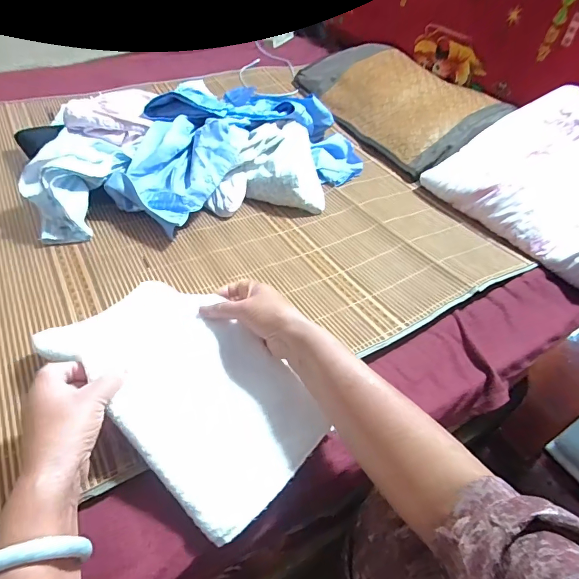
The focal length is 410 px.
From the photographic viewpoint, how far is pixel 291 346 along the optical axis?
1.431ft

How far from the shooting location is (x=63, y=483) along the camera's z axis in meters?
0.310

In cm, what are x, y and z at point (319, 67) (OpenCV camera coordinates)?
(8.9, -66.6, 122.3)

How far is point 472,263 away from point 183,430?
53.0cm

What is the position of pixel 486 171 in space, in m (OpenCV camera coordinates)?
(0.376, -0.225, 0.781)

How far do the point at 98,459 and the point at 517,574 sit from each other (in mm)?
372

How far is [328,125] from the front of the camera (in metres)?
0.978

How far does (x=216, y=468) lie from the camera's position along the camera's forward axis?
1.339 ft

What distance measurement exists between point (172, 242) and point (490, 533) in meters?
0.586

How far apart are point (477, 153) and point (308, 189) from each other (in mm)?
357

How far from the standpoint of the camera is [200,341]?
0.470 metres

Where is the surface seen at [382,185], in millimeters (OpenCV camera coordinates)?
(205, -231, 902)

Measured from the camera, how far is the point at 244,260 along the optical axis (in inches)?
26.76

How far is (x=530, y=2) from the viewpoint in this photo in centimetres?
91.1

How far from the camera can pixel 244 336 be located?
1.571 feet

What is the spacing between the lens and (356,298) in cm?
62.0

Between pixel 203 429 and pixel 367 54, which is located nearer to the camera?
pixel 203 429

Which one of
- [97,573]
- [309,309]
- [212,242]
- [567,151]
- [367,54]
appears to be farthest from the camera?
[367,54]

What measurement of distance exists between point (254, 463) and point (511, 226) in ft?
1.998

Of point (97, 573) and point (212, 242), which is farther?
point (212, 242)

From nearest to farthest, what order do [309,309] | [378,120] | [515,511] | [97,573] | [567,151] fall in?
[515,511]
[97,573]
[309,309]
[567,151]
[378,120]

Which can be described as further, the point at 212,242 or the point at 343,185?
the point at 343,185

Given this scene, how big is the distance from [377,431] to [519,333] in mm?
369
